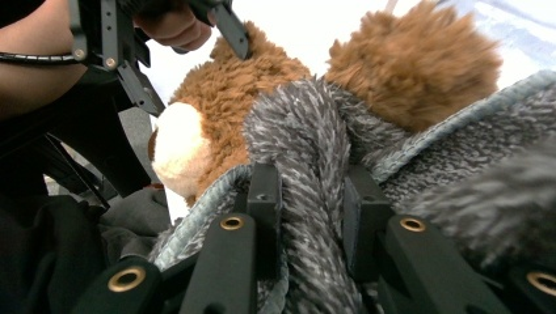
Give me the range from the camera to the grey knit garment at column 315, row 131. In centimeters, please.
9.3 cm

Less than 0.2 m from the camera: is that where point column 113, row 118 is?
no

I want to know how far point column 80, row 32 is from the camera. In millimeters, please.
182 mm

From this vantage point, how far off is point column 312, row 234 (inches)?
3.1 in

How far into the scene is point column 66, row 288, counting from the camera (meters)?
0.244 m

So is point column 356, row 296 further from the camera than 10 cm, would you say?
no

